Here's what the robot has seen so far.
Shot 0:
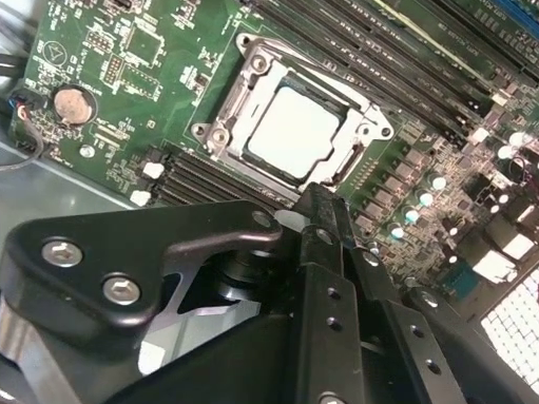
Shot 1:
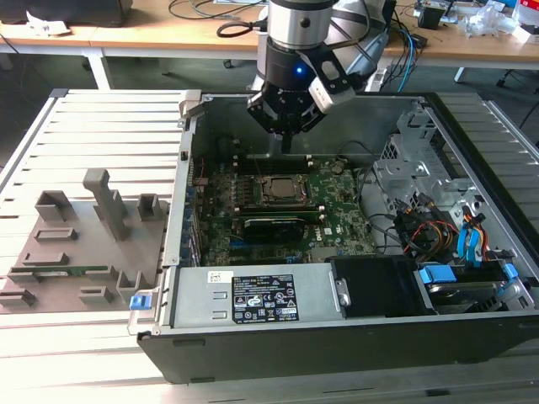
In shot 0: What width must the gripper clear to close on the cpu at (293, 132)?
1.7 inches
